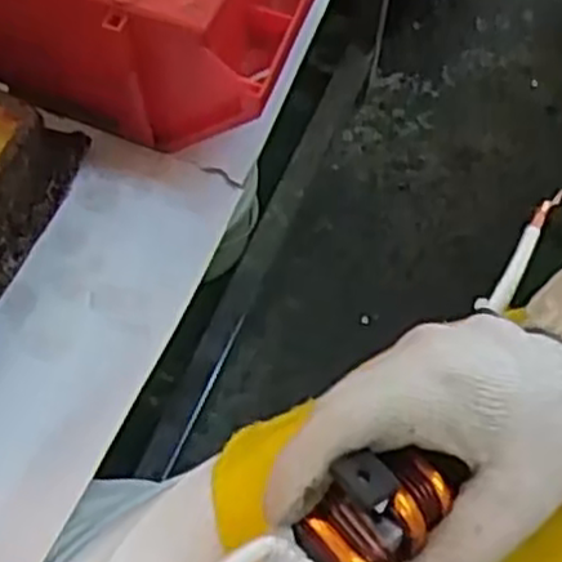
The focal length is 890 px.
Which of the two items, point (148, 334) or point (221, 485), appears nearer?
point (221, 485)

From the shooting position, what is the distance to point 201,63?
1.407 ft

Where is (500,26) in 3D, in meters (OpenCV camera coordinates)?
(0.375, -0.434, 1.493)

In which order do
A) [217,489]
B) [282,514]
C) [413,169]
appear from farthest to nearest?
[413,169] > [217,489] > [282,514]

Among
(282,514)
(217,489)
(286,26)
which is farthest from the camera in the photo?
(286,26)

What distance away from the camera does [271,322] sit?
4.247 feet

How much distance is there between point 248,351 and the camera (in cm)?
129.4

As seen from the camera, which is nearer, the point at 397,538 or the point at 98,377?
the point at 397,538

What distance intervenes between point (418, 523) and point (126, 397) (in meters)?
0.183

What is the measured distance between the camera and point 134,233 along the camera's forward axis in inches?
19.27

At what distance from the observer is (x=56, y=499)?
43.4cm

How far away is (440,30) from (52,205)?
3.934ft

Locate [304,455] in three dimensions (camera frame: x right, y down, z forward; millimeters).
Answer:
(8, 62, 323)

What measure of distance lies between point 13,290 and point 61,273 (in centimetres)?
2.7

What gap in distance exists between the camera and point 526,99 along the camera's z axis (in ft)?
4.749

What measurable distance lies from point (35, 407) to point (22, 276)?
73 mm

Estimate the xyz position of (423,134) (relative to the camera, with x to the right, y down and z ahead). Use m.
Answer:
(0.231, -0.237, 1.429)

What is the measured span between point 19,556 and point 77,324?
11.7 cm

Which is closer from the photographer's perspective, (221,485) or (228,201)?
(221,485)

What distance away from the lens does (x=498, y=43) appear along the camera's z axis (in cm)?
148.1

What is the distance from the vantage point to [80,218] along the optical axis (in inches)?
19.37

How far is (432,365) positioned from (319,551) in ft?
0.258

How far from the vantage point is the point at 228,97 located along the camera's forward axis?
446 millimetres
